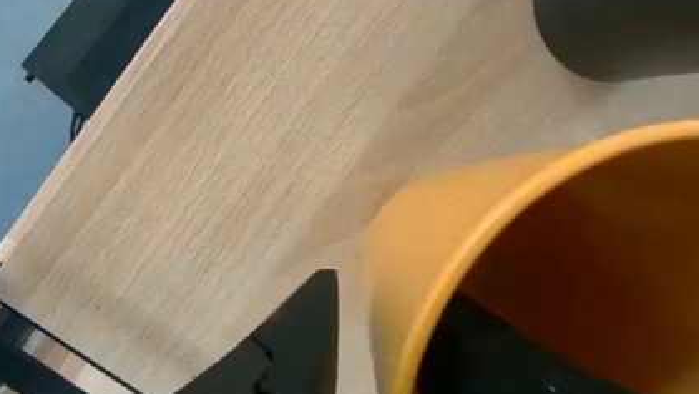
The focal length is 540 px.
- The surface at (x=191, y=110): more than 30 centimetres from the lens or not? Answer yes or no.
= No.
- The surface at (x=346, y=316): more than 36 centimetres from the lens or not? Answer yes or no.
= No.
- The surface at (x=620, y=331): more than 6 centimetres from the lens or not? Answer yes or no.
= Yes.
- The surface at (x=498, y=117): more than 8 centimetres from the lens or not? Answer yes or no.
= Yes.
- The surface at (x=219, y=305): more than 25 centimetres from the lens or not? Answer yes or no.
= No.
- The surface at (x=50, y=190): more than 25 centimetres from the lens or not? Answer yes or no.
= No.
